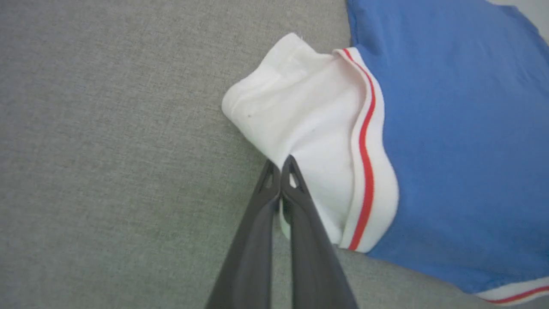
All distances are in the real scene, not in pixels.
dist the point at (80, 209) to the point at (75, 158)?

3.1 centimetres

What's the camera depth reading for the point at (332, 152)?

12.9 centimetres

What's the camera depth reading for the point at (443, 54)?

19.9 centimetres

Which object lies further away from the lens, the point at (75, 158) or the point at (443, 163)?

the point at (443, 163)

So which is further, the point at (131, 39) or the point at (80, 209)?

the point at (131, 39)

